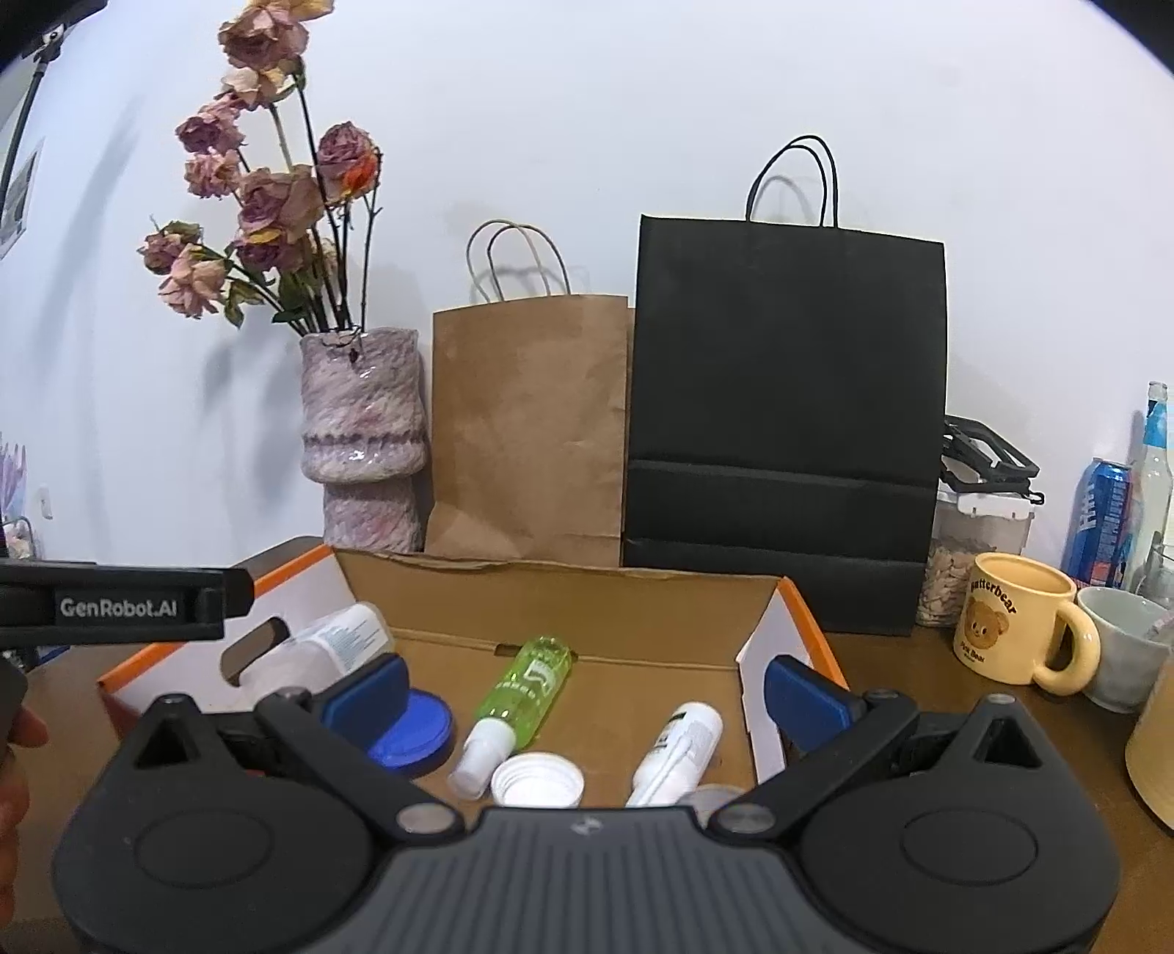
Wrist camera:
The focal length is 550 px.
(1) The mug at 1017,610 never gets reached by a sideways scan starting at the image centre if the scan goes which way, right or left?
Solution: left
(2) If the mug at 1017,610 were pushed to the right in the image, would it end up nearer the photo's centre?
Solution: no
